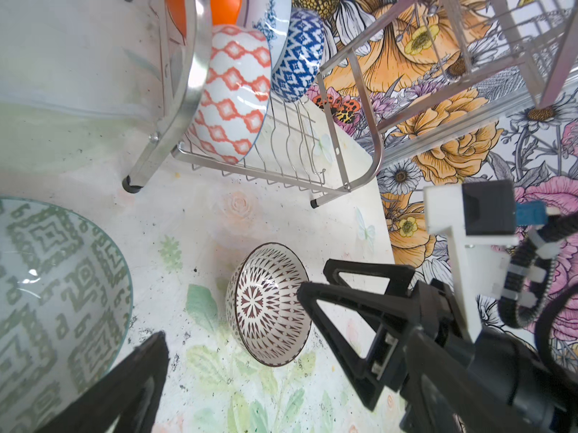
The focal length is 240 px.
pixel 226,359 range from camera: 26.1 centimeters
pixel 35,283 distance from lens: 16.3 centimeters
pixel 326,333 compared to pixel 361,16, nearer: pixel 326,333
pixel 408,66 depth: 55.8 centimeters
distance from camera to pixel 311,215: 45.5 centimeters
